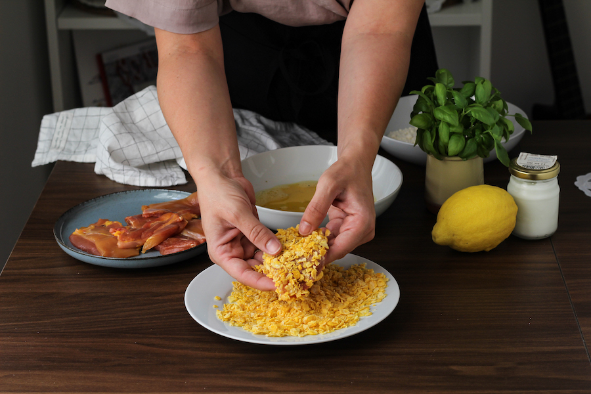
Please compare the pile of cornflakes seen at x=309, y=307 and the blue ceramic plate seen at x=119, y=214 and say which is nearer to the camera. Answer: the pile of cornflakes
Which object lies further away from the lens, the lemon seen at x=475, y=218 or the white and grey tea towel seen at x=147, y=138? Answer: the white and grey tea towel
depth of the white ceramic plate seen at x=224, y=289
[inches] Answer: 33.8 in
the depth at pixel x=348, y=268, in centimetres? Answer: 89.1 cm
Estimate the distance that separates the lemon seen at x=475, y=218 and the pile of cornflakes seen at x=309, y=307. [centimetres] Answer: 21.2 cm
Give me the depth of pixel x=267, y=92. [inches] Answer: 50.4 in
